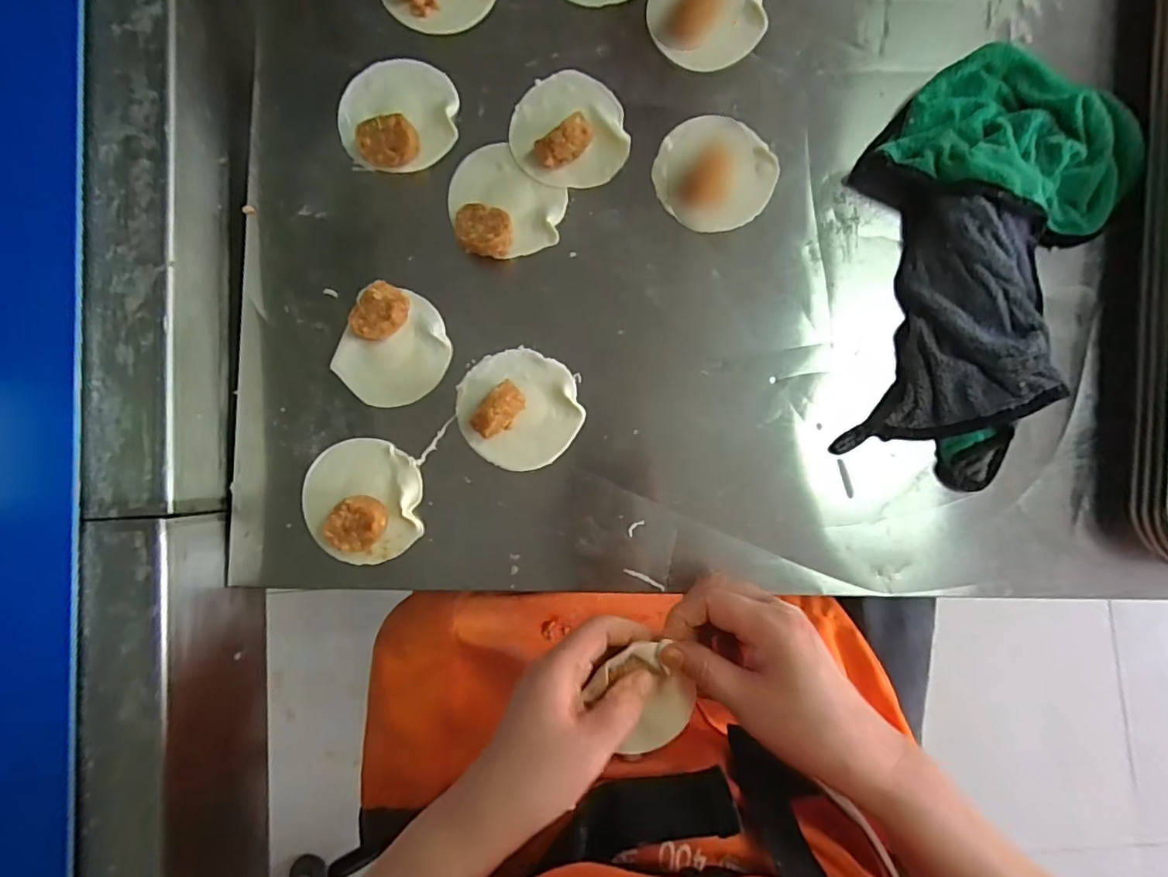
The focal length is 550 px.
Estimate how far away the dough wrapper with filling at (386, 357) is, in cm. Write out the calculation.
Edge pixels: (416, 293), (372, 406)
Physical size ~ 8.5 cm
Size in pixels = sqrt((416 - 372)**2 + (406 - 293)**2) = 121 px
Depth = focal length * physical size / size in pixels = 550 * 8.5 / 121 = 38.6 cm
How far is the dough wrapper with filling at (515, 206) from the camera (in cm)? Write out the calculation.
Edge pixels: (447, 200), (568, 200)
Physical size ~ 8.6 cm
Size in pixels = 568 - 447 = 121 px
Depth = focal length * physical size / size in pixels = 550 * 8.6 / 121 = 39.1 cm
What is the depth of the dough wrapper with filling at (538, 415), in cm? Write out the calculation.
Edge pixels: (455, 409), (585, 409)
Physical size ~ 8.9 cm
Size in pixels = 585 - 455 = 130 px
Depth = focal length * physical size / size in pixels = 550 * 8.9 / 130 = 37.7 cm
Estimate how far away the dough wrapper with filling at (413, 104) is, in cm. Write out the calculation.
Edge pixels: (338, 109), (459, 109)
Physical size ~ 8.8 cm
Size in pixels = 459 - 338 = 121 px
Depth = focal length * physical size / size in pixels = 550 * 8.8 / 121 = 40.0 cm
